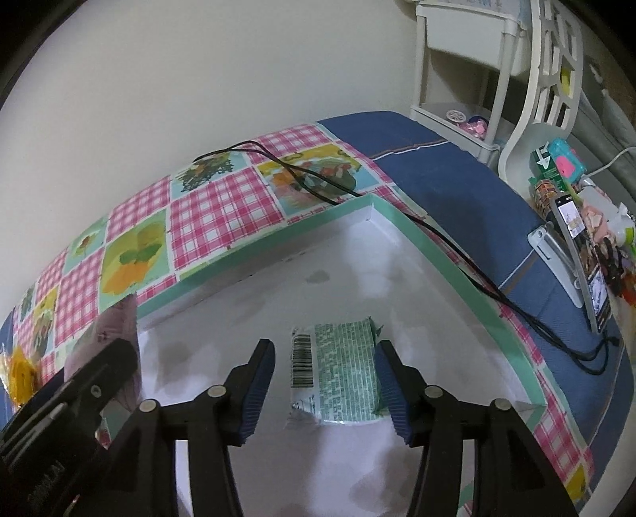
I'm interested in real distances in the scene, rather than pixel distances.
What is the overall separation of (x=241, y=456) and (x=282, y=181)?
0.268 meters

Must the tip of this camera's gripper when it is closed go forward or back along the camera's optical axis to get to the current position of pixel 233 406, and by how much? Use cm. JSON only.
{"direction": "back", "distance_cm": 5.8}

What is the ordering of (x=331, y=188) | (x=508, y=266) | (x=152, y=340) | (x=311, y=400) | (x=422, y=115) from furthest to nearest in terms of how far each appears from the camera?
1. (x=422, y=115)
2. (x=331, y=188)
3. (x=508, y=266)
4. (x=152, y=340)
5. (x=311, y=400)

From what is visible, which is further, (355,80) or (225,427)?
(355,80)

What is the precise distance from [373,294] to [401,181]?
0.516ft

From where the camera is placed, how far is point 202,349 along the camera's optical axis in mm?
167

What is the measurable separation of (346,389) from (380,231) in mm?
145

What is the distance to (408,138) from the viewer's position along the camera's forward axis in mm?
326

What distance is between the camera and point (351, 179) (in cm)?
25.8

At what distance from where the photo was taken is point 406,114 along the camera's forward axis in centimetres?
43.2

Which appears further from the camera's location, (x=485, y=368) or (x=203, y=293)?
(x=203, y=293)

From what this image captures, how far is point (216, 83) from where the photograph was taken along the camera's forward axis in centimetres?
25.0

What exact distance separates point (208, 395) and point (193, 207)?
0.247 metres

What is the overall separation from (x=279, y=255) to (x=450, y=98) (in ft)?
2.108

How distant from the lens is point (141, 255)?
22.2 centimetres

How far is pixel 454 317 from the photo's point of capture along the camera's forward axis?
166mm

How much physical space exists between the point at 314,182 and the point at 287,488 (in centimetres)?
28.1

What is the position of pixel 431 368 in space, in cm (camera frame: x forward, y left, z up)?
(14.9, -7.6, -6.1)

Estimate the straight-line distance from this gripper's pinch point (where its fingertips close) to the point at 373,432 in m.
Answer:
0.068

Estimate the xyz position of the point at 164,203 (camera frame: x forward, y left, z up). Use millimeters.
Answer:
(266, 211, 103)

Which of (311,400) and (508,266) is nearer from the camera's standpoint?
(311,400)

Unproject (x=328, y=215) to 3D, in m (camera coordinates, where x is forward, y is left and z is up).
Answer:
(0.200, -0.006, 0.054)

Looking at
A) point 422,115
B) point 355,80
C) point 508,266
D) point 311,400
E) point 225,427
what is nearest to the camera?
point 225,427

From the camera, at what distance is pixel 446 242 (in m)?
0.207

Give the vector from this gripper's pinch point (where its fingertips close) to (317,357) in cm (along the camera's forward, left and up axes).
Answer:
(0.4, 0.4, -0.7)

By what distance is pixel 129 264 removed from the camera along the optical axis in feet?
0.712

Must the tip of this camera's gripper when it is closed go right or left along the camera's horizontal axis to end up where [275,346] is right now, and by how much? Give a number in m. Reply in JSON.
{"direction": "left", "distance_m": 0.034}
